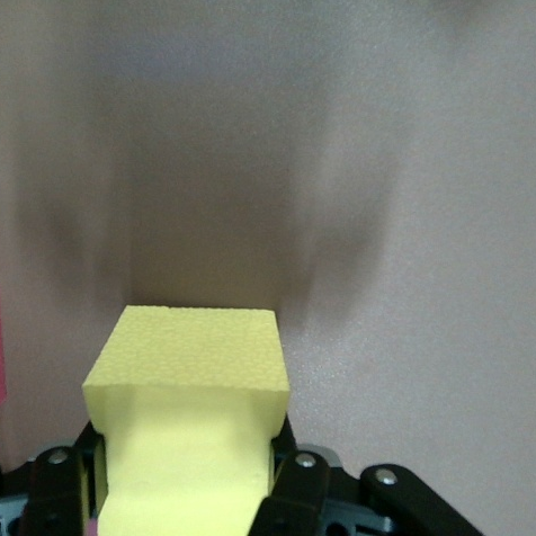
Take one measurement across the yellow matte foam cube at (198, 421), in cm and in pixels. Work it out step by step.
Real span ≈ 5.5 cm
Endpoints: (92, 421), (282, 421)
Span in pixels = 282 − 92 = 190 px
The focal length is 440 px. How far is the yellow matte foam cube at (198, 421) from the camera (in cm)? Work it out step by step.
Depth = focal length × real span ÷ span in pixels = 440 × 5.5 ÷ 190 = 12.7 cm
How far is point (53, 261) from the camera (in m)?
0.186
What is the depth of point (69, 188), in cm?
17.6
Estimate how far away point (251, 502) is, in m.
0.133
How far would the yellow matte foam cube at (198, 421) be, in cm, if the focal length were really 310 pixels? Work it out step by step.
Depth = focal length × real span ÷ span in pixels = 310 × 5.5 ÷ 190 = 9.0 cm
